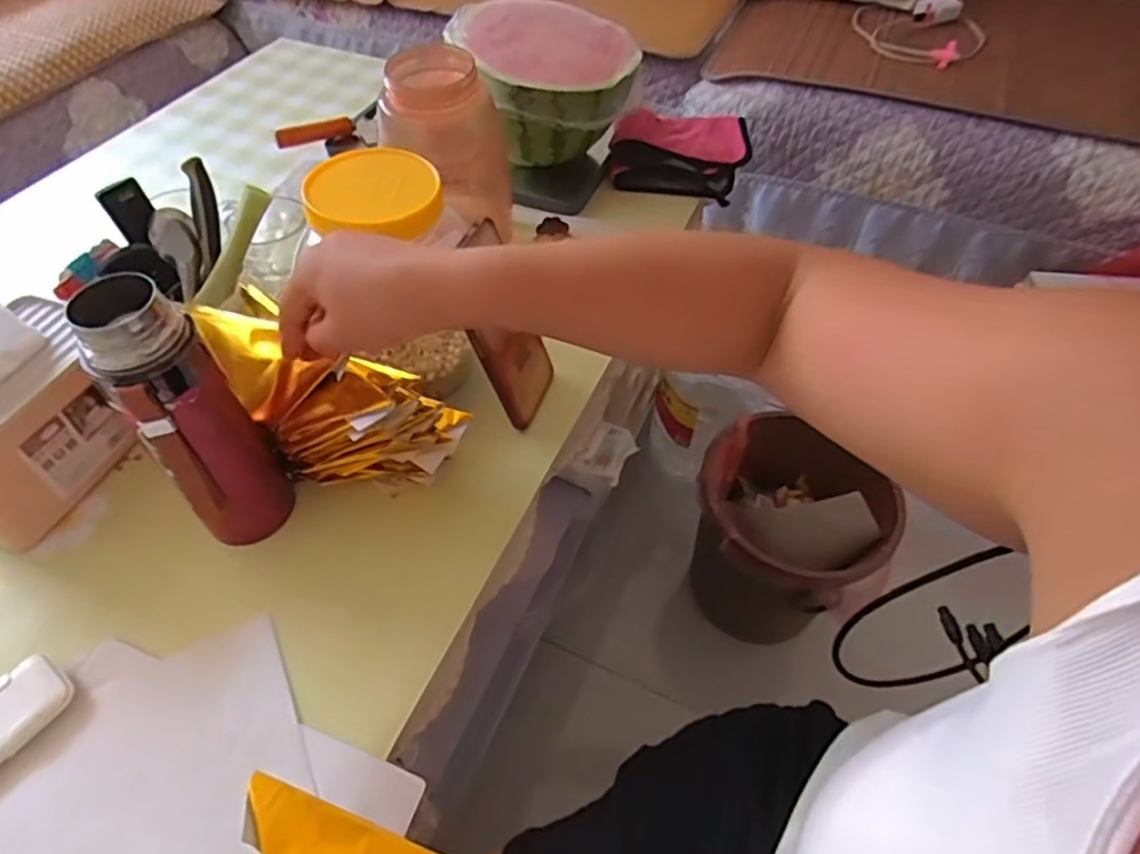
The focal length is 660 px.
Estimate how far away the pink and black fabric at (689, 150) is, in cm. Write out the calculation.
Edge pixels: (609, 141), (749, 161)
True size: about 17.2 cm
Size in the image = sqrt((749 - 609)^2 + (161 - 141)^2) = 141 px
Distance from the camera = focal length * true size / size in the image = 660 * 17.2 / 141 = 80.5 cm
